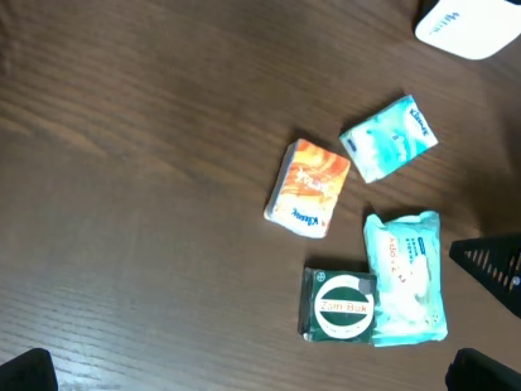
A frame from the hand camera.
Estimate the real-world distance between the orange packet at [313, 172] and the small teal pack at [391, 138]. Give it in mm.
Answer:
82 millimetres.
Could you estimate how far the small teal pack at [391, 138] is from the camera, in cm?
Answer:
36.8 centimetres.
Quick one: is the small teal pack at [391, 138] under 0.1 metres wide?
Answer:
Yes.
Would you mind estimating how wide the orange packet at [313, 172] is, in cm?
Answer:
5.5 centimetres.
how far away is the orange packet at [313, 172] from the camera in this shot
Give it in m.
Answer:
0.351 metres.
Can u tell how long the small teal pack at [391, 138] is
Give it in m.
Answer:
0.076 metres.
